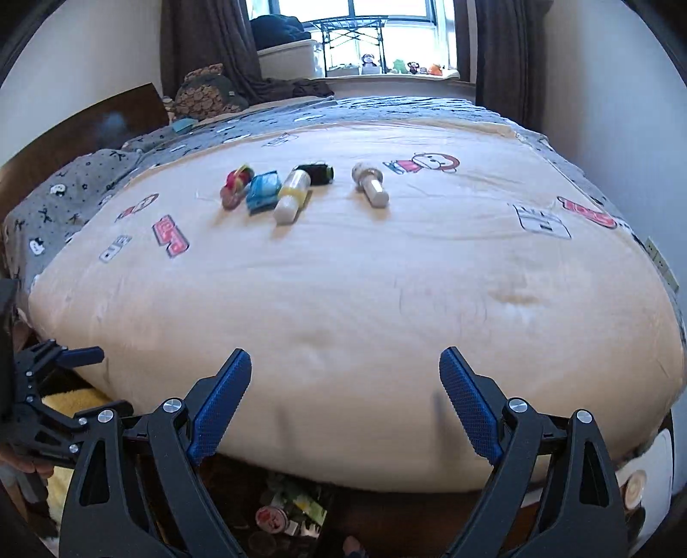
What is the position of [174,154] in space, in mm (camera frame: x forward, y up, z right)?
(732, 463, -604)

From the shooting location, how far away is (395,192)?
0.959 feet

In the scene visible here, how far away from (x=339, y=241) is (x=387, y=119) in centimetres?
51.9

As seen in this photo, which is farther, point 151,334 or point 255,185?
point 255,185

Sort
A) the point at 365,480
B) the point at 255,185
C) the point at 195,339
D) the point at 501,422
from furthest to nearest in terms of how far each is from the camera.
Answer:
the point at 255,185 > the point at 195,339 > the point at 365,480 > the point at 501,422

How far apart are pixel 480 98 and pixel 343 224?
5.332ft

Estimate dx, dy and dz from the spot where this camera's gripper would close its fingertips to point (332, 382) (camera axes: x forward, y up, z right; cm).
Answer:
(1.7, -2.2, -0.7)

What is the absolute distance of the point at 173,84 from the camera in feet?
4.03

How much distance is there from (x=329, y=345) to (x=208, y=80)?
1948 millimetres

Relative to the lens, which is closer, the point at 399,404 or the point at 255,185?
the point at 399,404

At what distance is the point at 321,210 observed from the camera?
279 mm

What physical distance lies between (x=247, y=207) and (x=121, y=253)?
22.3 centimetres

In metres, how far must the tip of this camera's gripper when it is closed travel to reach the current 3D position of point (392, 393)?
0.04

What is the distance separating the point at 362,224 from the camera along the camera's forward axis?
0.25m

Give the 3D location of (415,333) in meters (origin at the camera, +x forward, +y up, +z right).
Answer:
(0.159, -0.032, 0.046)

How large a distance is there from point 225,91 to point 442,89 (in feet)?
4.60

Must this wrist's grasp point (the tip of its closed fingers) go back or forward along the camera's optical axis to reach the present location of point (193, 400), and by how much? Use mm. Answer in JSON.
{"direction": "back", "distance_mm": 58}

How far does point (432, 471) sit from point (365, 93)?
5.987 ft

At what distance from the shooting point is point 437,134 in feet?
1.55

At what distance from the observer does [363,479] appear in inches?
5.27

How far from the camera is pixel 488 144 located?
415mm

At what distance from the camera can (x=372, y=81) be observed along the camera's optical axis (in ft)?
4.33

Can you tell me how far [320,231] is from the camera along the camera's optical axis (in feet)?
0.81

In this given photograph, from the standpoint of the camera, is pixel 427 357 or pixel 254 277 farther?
pixel 254 277

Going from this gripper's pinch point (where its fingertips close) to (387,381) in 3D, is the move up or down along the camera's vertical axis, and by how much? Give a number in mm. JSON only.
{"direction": "down", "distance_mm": 20}

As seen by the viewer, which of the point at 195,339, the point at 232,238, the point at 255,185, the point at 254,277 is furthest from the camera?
the point at 255,185

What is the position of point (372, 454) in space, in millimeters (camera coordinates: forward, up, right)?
(132, -102, 18)
